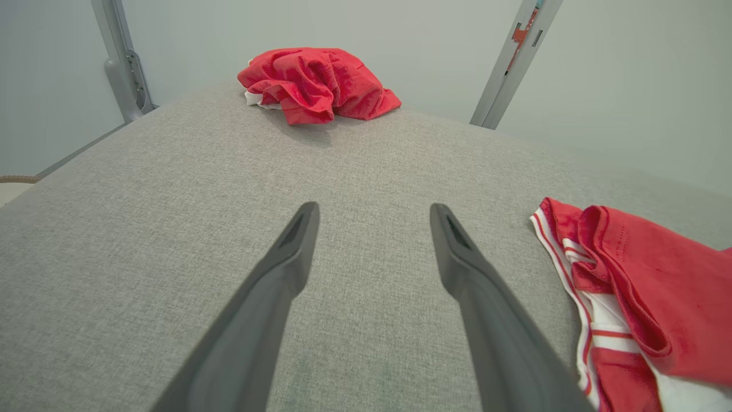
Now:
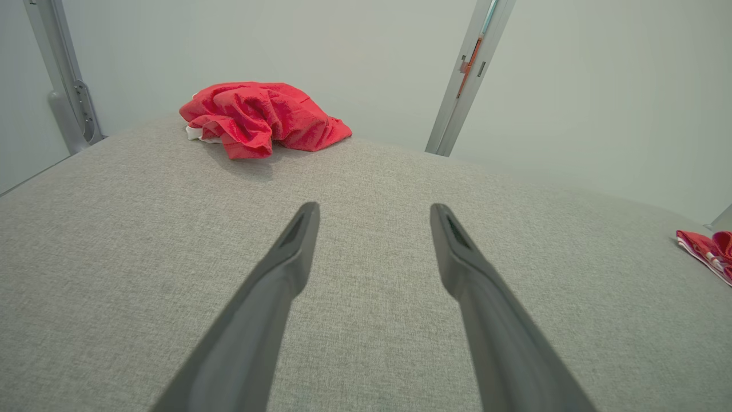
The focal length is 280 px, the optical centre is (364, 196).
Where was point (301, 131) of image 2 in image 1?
[357, 99]
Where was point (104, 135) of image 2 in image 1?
[154, 104]
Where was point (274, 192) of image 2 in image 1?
[334, 158]
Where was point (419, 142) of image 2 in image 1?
[465, 112]
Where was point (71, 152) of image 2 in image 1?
[126, 119]
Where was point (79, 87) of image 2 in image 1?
[130, 56]
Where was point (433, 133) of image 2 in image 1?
[481, 103]
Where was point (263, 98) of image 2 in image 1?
[325, 62]
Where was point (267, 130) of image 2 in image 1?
[329, 95]
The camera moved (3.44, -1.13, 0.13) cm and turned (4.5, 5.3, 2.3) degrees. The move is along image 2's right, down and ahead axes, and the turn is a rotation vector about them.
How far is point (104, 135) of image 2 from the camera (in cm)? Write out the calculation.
In image 1: (154, 104)
Lens distortion: too large to triangulate
Depth ~ 82.2 cm
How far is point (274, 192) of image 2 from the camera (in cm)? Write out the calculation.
In image 1: (334, 158)
Lens distortion: small
Corrected for the turn = (334, 158) rotated by (-4.5, -5.3, -2.3) degrees = (307, 182)
Disparity in x = 307 - 274 = 33 px
Pixels from centre = 307 - 364 = -57 px
Depth = (focal length * move right - pixels from centre * move ahead) / disparity = (280 * 3.44 - (-57) * 0.13) / 33 = (963.2 - (-7.41)) / 33 = 970.61 / 33 = 29.4 cm
